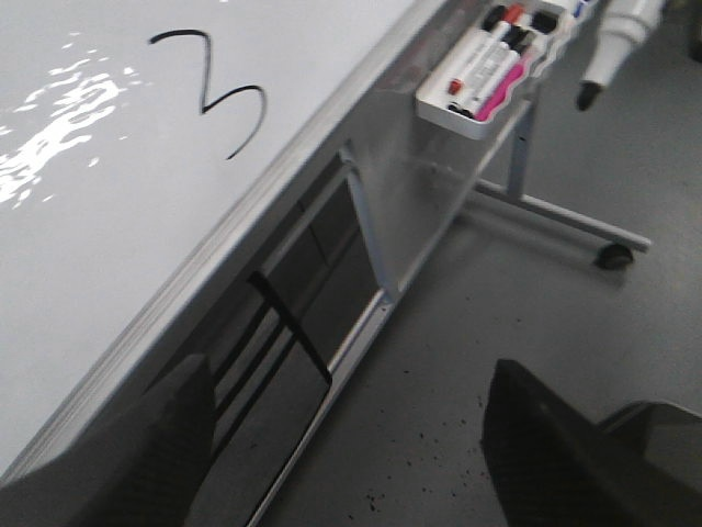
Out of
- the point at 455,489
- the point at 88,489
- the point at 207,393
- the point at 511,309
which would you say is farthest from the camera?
the point at 511,309

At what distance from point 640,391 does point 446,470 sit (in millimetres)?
389

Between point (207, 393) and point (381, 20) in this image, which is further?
point (381, 20)

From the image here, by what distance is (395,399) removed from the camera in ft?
3.562

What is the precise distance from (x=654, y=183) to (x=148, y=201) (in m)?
1.241

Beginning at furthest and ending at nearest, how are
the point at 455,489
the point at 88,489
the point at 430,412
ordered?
the point at 430,412, the point at 455,489, the point at 88,489

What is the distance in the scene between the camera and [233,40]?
334 millimetres

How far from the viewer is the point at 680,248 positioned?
115.7 cm

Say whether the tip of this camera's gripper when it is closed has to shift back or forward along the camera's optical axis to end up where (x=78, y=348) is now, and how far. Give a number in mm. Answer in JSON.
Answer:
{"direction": "forward", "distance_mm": 174}

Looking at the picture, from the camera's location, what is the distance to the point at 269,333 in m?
0.478

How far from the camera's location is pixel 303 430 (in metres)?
0.643

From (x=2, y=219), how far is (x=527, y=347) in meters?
1.009

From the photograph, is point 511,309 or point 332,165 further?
point 511,309

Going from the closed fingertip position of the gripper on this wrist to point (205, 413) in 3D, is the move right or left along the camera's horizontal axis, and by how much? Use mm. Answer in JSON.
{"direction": "left", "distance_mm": 28}

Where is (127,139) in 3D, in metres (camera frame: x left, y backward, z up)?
(0.124, -0.302, 0.056)

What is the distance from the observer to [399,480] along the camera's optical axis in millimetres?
1004

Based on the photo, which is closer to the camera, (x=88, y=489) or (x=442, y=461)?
(x=88, y=489)

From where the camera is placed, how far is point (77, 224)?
0.289 meters

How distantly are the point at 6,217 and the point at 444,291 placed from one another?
1.005 meters

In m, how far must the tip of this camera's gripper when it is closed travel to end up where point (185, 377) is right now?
0.036

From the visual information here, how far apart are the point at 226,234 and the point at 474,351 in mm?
875

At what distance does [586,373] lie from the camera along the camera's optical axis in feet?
3.455

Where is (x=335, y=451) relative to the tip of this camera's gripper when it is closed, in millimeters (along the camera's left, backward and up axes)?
(32, -933, -373)

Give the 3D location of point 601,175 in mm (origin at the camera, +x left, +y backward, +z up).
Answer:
(-588, -1282, 156)

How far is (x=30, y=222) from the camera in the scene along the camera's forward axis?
0.907 feet

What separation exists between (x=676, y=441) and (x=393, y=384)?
0.508m

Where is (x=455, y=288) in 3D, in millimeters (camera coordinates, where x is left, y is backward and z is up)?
(-230, -1195, -103)
